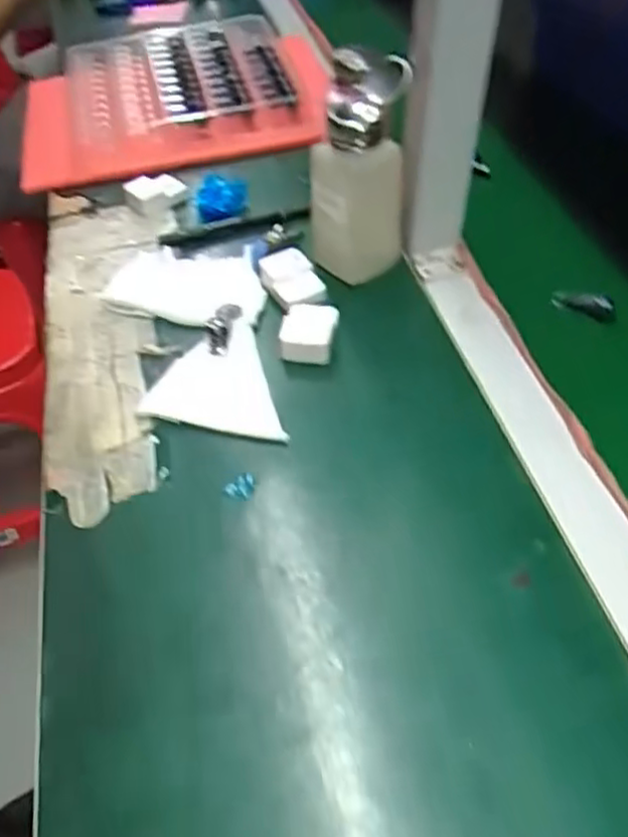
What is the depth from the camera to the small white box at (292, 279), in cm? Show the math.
Edges: (283, 249), (316, 303)
Actual size across the view: about 5.1 cm
Size in pixels = sqrt((316 - 283)^2 + (303 - 249)^2) = 63 px
Focal length: about 720 px
Distance = focal length * actual size / size in pixels = 720 * 5.1 / 63 = 58.3 cm
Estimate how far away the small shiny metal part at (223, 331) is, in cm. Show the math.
Edges: (233, 303), (210, 353)
Actual size across the view: about 4.2 cm
Size in pixels = sqrt((233 - 210)^2 + (353 - 303)^2) = 55 px
Distance = focal length * actual size / size in pixels = 720 * 4.2 / 55 = 55.0 cm
